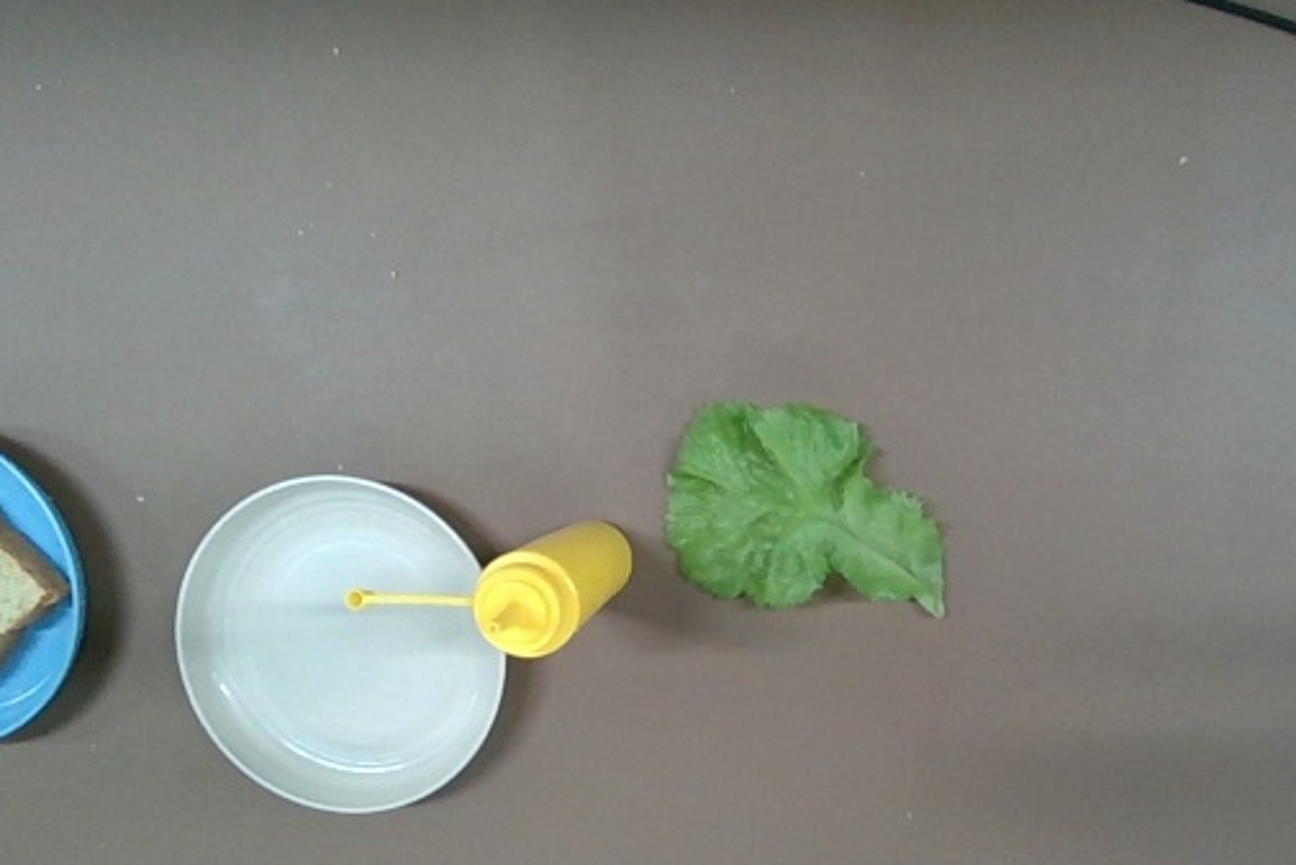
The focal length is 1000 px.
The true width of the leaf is 143 mm.
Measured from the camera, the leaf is 545 mm away.
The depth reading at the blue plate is 596 mm.
